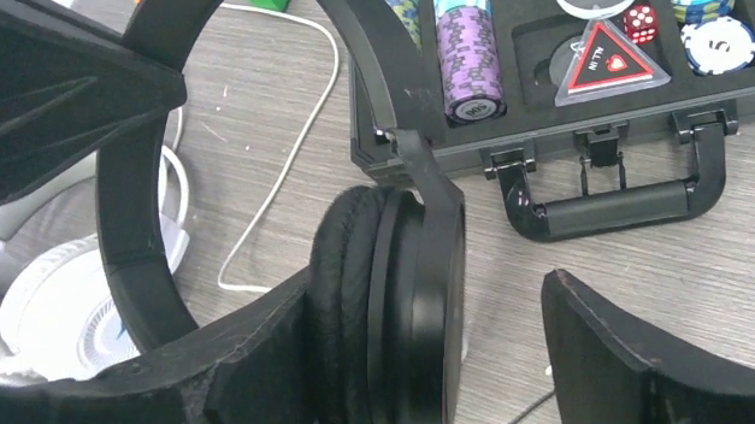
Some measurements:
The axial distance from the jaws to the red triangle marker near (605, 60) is 21.0 centimeters.
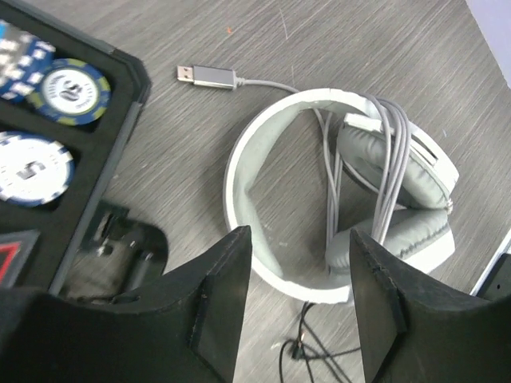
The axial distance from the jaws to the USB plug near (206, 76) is 17.4 centimeters.
